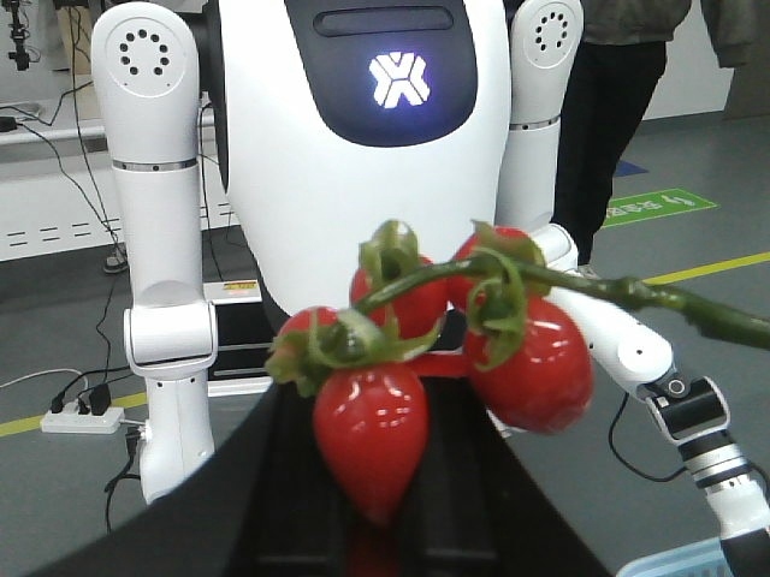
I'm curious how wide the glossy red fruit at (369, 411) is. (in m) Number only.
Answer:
0.016
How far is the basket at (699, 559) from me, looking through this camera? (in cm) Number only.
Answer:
52.6
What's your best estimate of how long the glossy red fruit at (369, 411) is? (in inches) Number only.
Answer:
0.9
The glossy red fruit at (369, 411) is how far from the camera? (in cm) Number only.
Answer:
8.8
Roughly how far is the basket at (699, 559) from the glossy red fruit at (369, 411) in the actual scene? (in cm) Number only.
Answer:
57.7
